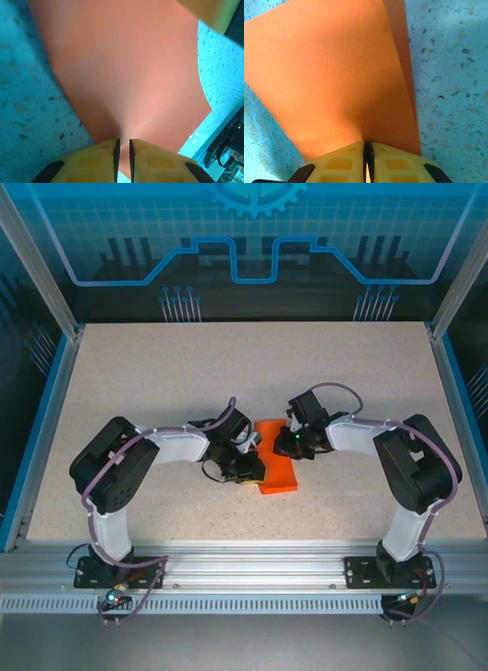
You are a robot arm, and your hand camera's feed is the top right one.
* **sensor-to-spot at <371, 59> distance:** 7.2 cm
* **closest between the spot at <386, 80> and the spot at <246, 138>:** The spot at <386, 80>
* **estimated 3D distance, the spot at <371, 59> to the tabletop at pixel <450, 76>:** 3.5 cm
* **the spot at <400, 106> → the spot at <246, 138> length:** 22.1 cm
